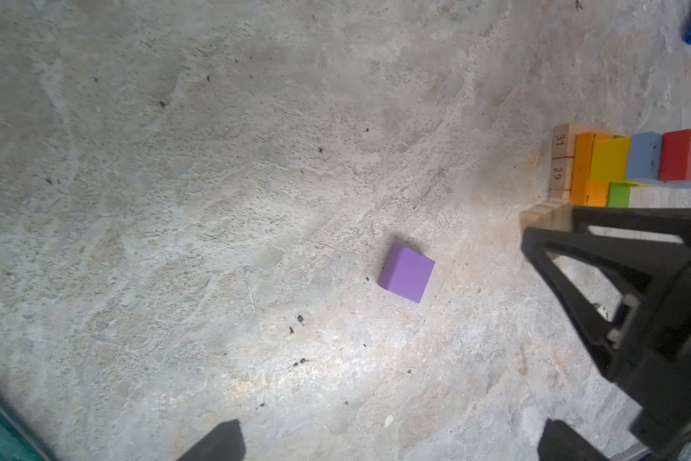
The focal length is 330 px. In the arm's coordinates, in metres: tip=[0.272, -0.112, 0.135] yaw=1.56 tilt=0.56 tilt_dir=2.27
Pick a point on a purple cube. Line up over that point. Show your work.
Purple cube: at (406, 270)
Spot straight below the gripper: (300, 314)
Gap right in the picture ~ 0.067 m
Gap up in the picture ~ 0.024 m
Picture right, in the arm's axes = (cos(yaw), sin(yaw)) = (cos(1.56), sin(1.56)) = (0.011, 1.000)
Picture up, in the arm's axes = (-sin(yaw), cos(yaw)) = (-1.000, 0.011)
Move = gap right * picture right + gap up * picture up = 0.067 * (0.011, 1.000) + 0.024 * (-1.000, 0.011) = (-0.023, 0.067) m
New position = tip + move = (0.272, -0.112) + (-0.023, 0.067) = (0.249, -0.045) m
Distance to move = sqrt((-0.023)**2 + 0.067**2) = 0.071 m
Lined up to begin with (within 0.02 m)? 0.071 >= 0.02, so no
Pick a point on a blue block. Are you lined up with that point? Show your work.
Blue block: at (645, 153)
Spot straight below the gripper: (300, 314)
Gap right in the picture ~ 0.220 m
Gap up in the picture ~ 0.096 m
Picture right, in the arm's axes = (cos(yaw), sin(yaw)) = (cos(1.56), sin(1.56)) = (0.011, 1.000)
Picture up, in the arm's axes = (-sin(yaw), cos(yaw)) = (-1.000, 0.011)
Move = gap right * picture right + gap up * picture up = 0.220 * (0.011, 1.000) + 0.096 * (-1.000, 0.011) = (-0.094, 0.221) m
New position = tip + move = (0.272, -0.112) + (-0.094, 0.221) = (0.178, 0.109) m
Distance to move = sqrt((-0.094)**2 + 0.221**2) = 0.240 m
Lined up (within 0.02 m)? 0.240 >= 0.02, so no
